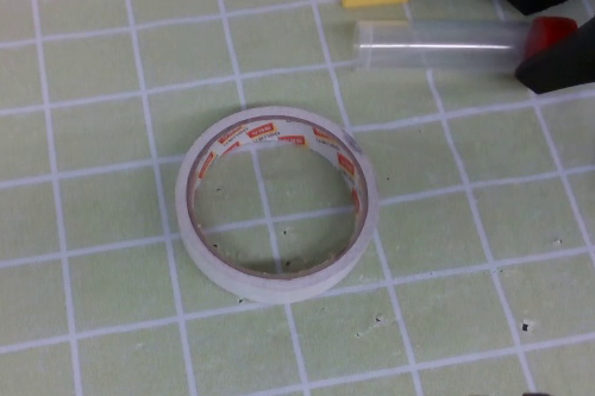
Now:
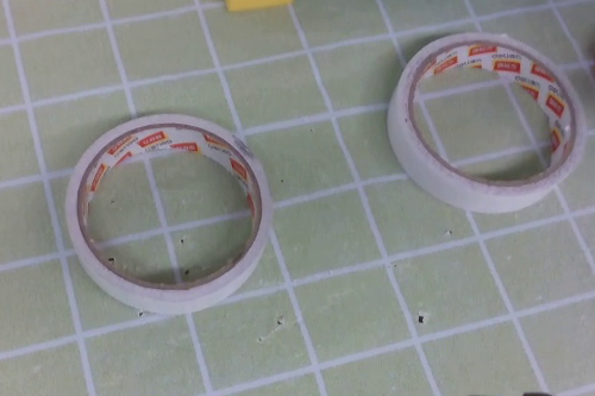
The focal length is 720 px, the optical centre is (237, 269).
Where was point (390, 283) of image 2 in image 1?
[495, 289]
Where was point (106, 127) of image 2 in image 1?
[216, 117]
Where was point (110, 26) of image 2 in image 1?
[225, 18]
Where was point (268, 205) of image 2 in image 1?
[374, 201]
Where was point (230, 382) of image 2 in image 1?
[325, 375]
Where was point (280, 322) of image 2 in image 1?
[378, 319]
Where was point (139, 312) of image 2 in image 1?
[239, 299]
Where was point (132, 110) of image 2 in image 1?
[242, 101]
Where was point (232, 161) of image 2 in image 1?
[340, 156]
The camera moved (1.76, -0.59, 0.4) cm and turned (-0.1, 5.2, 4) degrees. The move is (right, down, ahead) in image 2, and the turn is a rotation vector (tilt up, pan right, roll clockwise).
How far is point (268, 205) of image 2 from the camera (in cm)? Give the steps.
Same point in image 1: (374, 201)
Lens distortion: small
With the camera's turn undone = (374, 201) rotated by (0.1, -5.2, -4) degrees = (302, 194)
Shift in x = 302 − 268 = 34 px
Pixels from centre = 302 − 237 = 65 px
Depth = (focal length × move right − pixels from centre × move ahead) ÷ shift = (720 × 1.76 − 65 × 0.4) ÷ 34 = (1267.2 − 26) ÷ 34 = 1241.2 ÷ 34 = 36.5 cm
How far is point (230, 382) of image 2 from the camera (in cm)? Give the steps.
Same point in image 1: (325, 375)
Lens distortion: small
With the camera's turn undone = (325, 375) rotated by (0.1, -5.2, -4) degrees = (266, 369)
Shift in x = 266 − 230 = 36 px
Pixels from centre = 266 − 237 = 29 px
Depth = (focal length × move right − pixels from centre × move ahead) ÷ shift = (720 × 1.76 − 29 × 0.4) ÷ 36 = (1267.2 − 11.6) ÷ 36 = 1255.6 ÷ 36 = 34.9 cm
